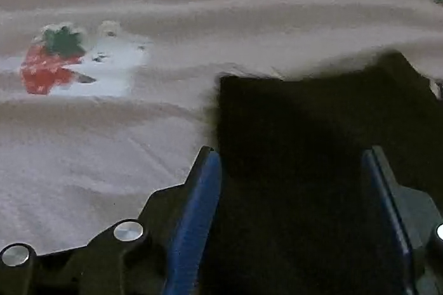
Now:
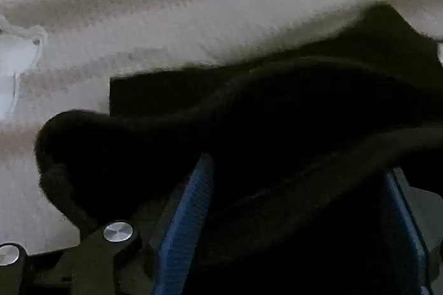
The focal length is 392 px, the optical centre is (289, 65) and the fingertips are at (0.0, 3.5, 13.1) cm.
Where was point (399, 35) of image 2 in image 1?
[404, 73]
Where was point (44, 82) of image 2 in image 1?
[154, 76]
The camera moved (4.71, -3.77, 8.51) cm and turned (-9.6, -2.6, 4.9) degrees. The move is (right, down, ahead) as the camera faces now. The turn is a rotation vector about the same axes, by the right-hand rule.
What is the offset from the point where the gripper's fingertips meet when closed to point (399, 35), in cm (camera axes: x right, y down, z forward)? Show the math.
Same point in image 1: (404, 73)
Lens distortion: small
Corrected for the turn = (404, 73) rotated by (9.6, 2.6, -4.9) degrees = (423, -4)
Disparity in y = -4 - 35 = -39 px
Pixels from centre = -4 - 65 = -69 px
Depth = (focal length * move down - pixels from centre * move ahead) / disparity = (392 * (-3.77) - (-69) * 8.51) / (-39) = (-1477.84 - (-587.19)) / (-39) = -890.65 / (-39) = 22.8 cm
Right of the camera: about 6.6 cm
Down from the camera: about -1.8 cm
Offset = (right, down, depth) - fingertips = (6.6, -1.8, 22.8) - (0.0, 3.5, 13.1) = (6.6, -5.3, 9.7) cm
Is that point where the fingertips would close? no
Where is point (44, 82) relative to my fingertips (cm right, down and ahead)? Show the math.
Same point in image 1: (154, 76)
Lens distortion: too large to triangulate
Depth by eye: about 17.7 cm
Right of the camera: about -12.9 cm
Down from the camera: about 0.9 cm
Offset = (right, down, depth) - fingertips = (-12.9, 0.9, 17.7) - (0.0, 3.5, 13.1) = (-12.9, -2.6, 4.6) cm
Is that point where the fingertips would close? no
